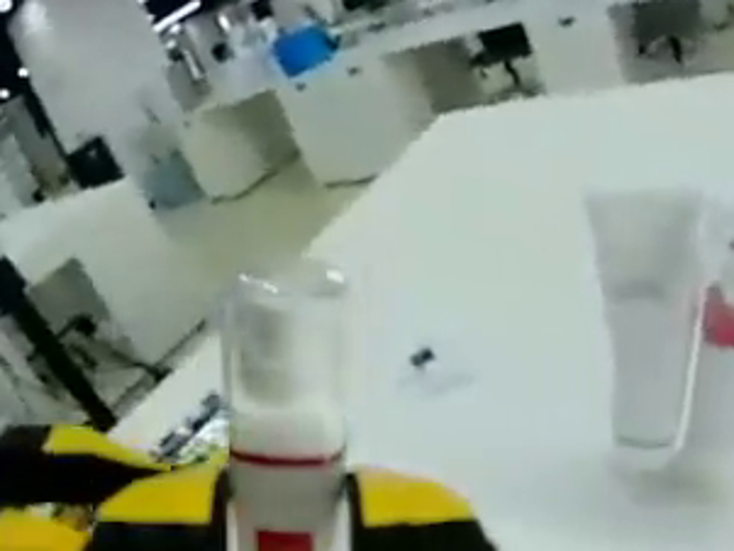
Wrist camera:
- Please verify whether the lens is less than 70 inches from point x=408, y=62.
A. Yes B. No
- B
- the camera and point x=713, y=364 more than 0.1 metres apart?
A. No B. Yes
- B
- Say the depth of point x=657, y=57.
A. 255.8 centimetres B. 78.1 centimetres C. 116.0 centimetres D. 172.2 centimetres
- A
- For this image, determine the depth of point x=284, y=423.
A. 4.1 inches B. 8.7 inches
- A
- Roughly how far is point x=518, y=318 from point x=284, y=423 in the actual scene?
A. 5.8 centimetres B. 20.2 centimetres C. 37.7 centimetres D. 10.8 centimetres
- C
